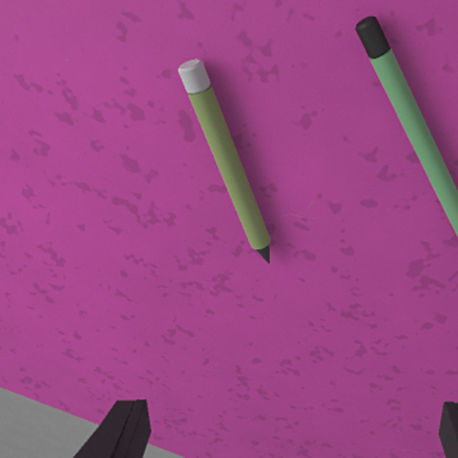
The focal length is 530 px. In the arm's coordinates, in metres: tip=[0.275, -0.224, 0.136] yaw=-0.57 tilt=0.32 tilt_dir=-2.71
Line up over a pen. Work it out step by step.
Pen: pixel (420, 136)
Where the gripper would land: (359, 101)
Error right in the picture ≈ 0.026 m
Error up in the picture ≈ -0.009 m
Picture right, in the arm's axes = (cos(yaw), sin(yaw)) = (cos(-0.57), sin(-0.57)) = (0.842, -0.540)
Picture up, in the arm's axes = (-sin(yaw), cos(yaw)) = (0.540, 0.842)
Move = error right · picture right + error up · picture up = 0.026 · (0.842, -0.540) + (-0.009) · (0.540, 0.842) = (0.017, -0.022) m
Target = tip + move = (0.275, -0.224) + (0.017, -0.022) = (0.292, -0.246) m
Distance to move = √(0.017² + (-0.022)²) = 0.028 m
Lined up before the move (within 0.02 m)? 0.028 ≥ 0.02, so no
